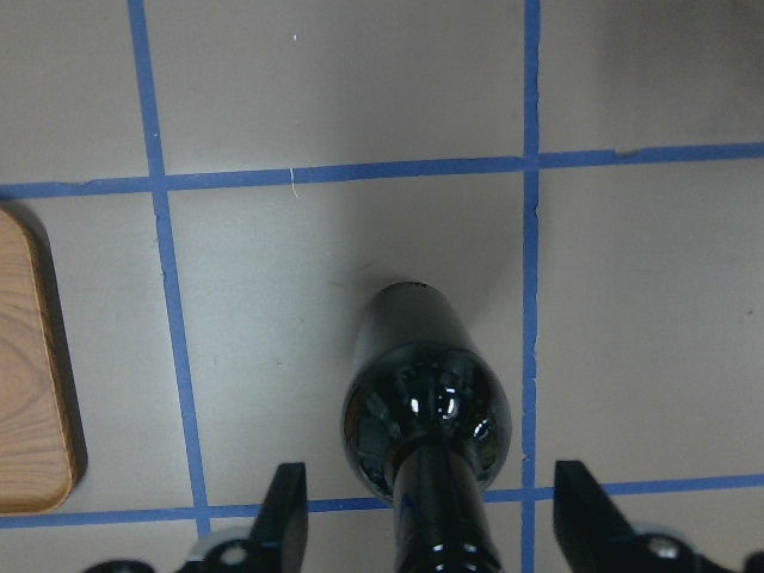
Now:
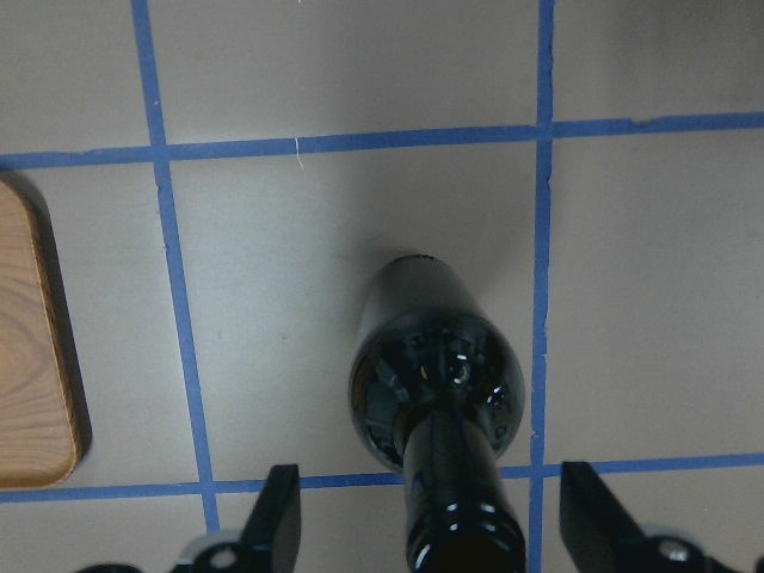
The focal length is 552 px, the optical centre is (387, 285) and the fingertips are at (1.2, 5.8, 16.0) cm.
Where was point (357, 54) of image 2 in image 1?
[350, 88]
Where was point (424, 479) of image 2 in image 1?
[412, 517]
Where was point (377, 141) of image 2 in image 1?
[370, 171]
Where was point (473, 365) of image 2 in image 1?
[461, 399]
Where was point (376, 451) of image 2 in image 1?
[367, 482]
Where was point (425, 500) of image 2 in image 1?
[413, 539]
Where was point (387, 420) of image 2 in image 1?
[378, 452]
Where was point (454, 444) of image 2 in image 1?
[441, 483]
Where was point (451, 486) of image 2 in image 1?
[437, 525]
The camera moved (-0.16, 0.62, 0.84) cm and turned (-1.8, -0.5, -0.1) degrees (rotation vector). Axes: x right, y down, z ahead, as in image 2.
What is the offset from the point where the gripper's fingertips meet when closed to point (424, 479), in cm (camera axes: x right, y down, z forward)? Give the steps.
In image 1: (412, 517)
Lens distortion: small, but the point shifts too little to triangulate reliably
Estimated depth: about 15.4 cm
Right of the camera = (x - centre x) * depth / focal length = (424 - 387) * 15.4 / 552 = 1.0 cm
Down from the camera = (y - centre y) * depth / focal length = (479 - 285) * 15.4 / 552 = 5.4 cm
From the fingertips = (right, down, depth) - fingertips = (1.0, 5.4, 15.4) - (1.2, 5.8, 16.0) = (-0.2, -0.4, -0.6) cm
Is that point where the fingertips would close? yes
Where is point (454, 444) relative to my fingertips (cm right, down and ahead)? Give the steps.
In image 1: (441, 483)
Lens distortion: small, but the point shifts too little to triangulate reliably
Estimated depth: about 16.6 cm
Right of the camera = (x - centre x) * depth / focal length = (454 - 387) * 16.6 / 552 = 2.0 cm
Down from the camera = (y - centre y) * depth / focal length = (444 - 285) * 16.6 / 552 = 4.8 cm
From the fingertips = (right, down, depth) - fingertips = (2.0, 4.8, 16.6) - (1.2, 5.8, 16.0) = (0.8, -1.0, 0.6) cm
Is that point where the fingertips would close? maybe
